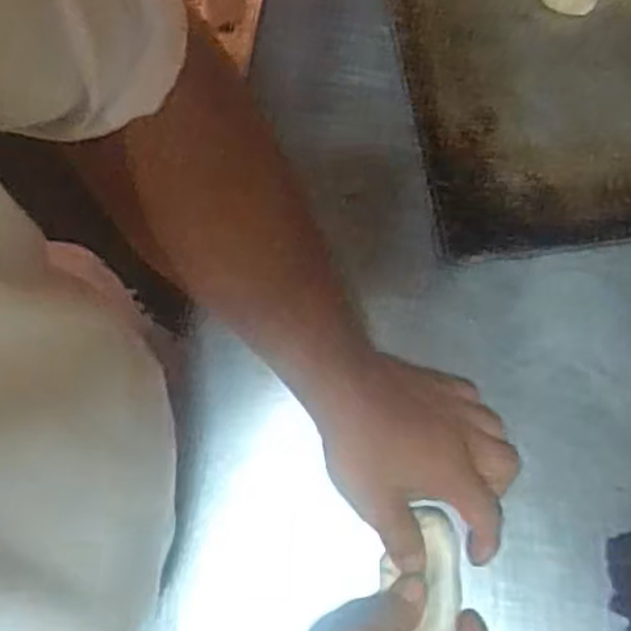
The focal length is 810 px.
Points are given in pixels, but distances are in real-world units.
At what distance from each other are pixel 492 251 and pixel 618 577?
226mm

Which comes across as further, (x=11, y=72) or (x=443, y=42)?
(x=443, y=42)

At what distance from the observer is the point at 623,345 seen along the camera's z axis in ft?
1.910

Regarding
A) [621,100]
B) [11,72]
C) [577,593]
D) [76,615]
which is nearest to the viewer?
[11,72]

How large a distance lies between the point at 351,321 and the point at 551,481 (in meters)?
0.172

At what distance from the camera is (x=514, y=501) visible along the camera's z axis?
1.810 ft

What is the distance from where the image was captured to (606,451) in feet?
1.862

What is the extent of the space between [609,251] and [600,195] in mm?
44

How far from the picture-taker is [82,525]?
1.065ft

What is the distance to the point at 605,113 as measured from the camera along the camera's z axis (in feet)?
2.004

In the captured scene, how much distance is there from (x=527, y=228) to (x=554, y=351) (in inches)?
3.56

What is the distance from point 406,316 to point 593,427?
0.151 metres

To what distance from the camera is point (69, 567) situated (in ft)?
1.045

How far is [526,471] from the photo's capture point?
0.558 m

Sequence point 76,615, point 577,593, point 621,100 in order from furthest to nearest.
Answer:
1. point 621,100
2. point 577,593
3. point 76,615

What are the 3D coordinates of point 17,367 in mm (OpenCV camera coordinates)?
(-98, 16, 273)

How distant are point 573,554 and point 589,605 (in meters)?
0.031

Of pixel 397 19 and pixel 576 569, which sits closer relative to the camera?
pixel 576 569

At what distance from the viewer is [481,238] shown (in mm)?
582

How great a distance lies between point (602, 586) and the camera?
0.535 metres

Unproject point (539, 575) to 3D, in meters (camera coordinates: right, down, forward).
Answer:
(0.144, 0.164, 0.540)

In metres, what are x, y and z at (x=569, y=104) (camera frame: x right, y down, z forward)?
(0.199, -0.165, 0.613)
